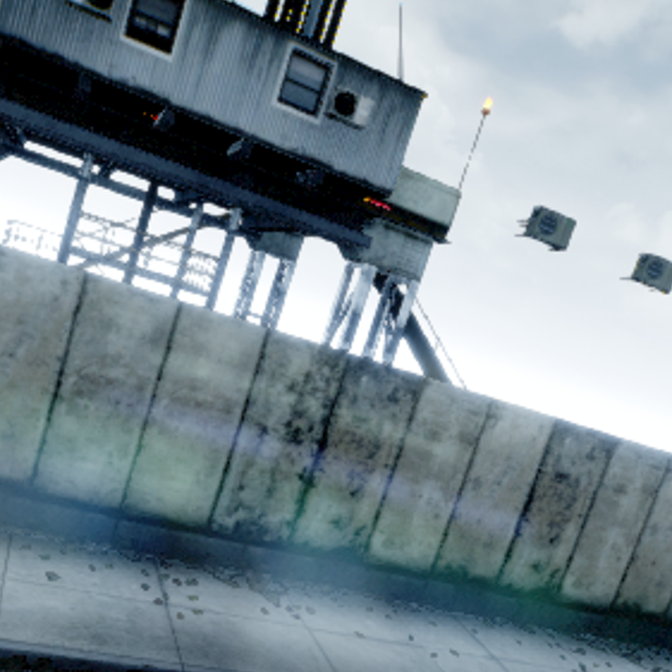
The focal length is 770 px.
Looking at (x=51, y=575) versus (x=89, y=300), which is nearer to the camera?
(x=51, y=575)

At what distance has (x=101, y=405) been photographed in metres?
9.73

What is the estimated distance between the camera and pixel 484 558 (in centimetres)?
1198

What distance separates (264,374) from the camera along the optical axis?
10393 millimetres

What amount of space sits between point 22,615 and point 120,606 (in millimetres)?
1199

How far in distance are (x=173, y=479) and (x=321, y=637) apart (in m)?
2.89

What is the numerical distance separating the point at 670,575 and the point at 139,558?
932cm

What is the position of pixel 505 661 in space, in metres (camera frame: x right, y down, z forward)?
(2.42, 4.68, 10.49)

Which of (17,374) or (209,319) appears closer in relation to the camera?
(17,374)

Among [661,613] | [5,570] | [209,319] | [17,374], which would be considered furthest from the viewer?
[661,613]

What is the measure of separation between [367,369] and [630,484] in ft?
17.2

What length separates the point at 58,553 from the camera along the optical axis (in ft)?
30.3

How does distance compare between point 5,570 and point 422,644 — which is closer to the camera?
point 5,570

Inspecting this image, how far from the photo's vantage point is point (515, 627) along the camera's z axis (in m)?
12.1

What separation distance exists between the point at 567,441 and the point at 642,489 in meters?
1.83

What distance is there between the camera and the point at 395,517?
1135cm

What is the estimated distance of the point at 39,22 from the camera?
40.2 feet

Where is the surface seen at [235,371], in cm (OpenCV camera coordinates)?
(-136, 54, 1026)

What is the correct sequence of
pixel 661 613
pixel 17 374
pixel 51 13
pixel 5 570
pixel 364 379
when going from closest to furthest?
pixel 5 570
pixel 17 374
pixel 364 379
pixel 51 13
pixel 661 613

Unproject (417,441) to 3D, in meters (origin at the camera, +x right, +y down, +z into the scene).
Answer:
(1.20, 1.63, 11.30)

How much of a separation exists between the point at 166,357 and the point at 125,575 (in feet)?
9.26

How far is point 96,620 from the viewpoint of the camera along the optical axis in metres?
7.84

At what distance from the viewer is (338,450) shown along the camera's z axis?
10.9 meters
